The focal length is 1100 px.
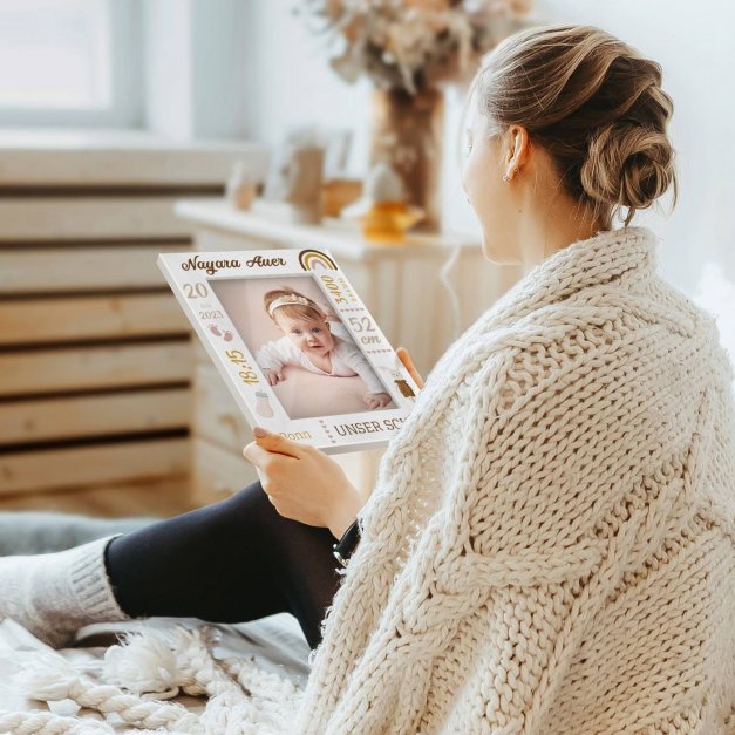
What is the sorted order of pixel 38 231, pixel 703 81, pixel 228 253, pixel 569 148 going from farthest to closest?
pixel 38 231, pixel 703 81, pixel 228 253, pixel 569 148

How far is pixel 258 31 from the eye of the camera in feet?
9.91

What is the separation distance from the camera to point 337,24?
2.12m

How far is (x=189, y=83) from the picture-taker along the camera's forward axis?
3.01m

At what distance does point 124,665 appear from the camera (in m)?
1.17

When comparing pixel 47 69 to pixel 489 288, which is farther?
pixel 47 69

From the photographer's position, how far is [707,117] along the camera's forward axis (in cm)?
157

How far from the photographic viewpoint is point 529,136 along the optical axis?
97 cm

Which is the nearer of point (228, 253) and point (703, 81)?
point (228, 253)

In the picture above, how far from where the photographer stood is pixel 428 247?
2.07 meters

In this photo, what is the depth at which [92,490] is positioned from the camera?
302 cm

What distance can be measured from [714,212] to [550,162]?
0.69 meters

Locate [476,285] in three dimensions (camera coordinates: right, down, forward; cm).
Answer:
(21, -16, 215)

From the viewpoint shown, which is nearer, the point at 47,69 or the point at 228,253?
the point at 228,253

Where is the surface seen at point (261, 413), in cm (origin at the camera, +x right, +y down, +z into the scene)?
(-10, 4, 107)

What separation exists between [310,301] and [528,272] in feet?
0.93

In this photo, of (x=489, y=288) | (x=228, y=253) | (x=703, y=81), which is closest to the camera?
(x=228, y=253)

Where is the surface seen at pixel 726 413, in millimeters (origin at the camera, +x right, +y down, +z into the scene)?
(331, 42, 1016)

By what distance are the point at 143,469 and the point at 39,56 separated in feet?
3.88

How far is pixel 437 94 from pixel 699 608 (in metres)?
1.42

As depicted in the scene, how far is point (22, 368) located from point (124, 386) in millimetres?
288

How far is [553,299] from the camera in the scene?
92 centimetres

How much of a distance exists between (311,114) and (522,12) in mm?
921
